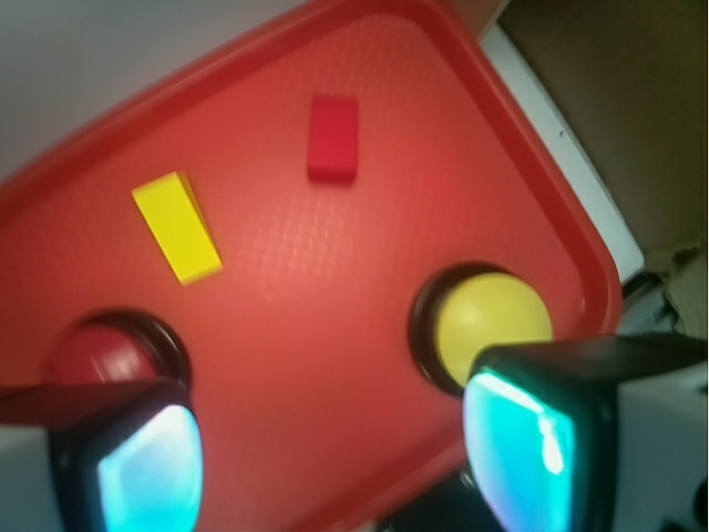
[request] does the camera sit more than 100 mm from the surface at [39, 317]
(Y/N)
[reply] Y
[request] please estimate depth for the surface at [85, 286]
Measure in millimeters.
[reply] around 239 mm
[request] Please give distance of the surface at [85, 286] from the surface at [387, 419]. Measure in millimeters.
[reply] around 223 mm
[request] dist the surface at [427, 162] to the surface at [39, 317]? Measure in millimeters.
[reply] around 288 mm
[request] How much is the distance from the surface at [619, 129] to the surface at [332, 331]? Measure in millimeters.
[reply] around 243 mm
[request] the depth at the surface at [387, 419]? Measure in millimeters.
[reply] around 244 mm
